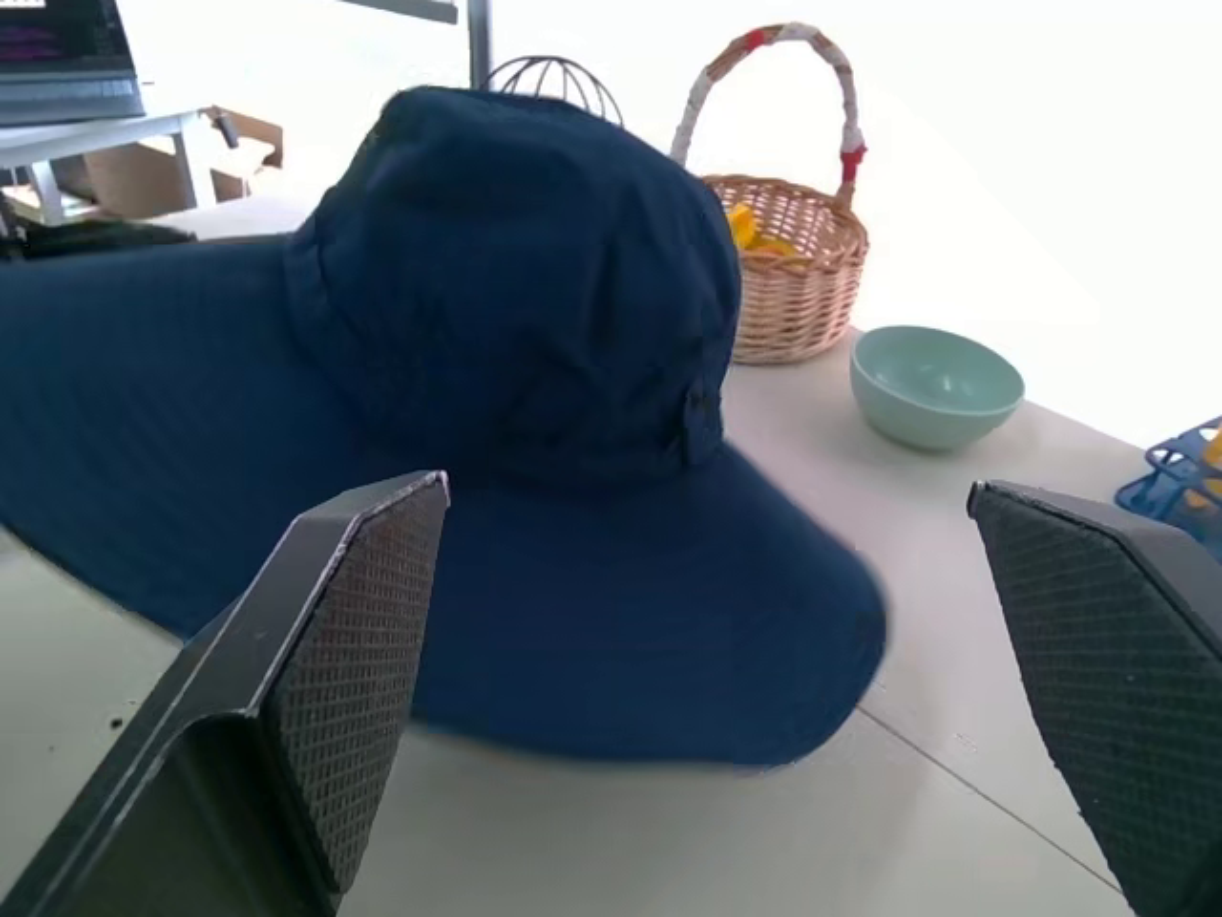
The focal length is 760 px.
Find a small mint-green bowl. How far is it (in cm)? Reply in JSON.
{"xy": [930, 386], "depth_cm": 61.5}
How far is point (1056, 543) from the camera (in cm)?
8.5
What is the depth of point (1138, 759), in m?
0.071
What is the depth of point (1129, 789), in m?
0.072
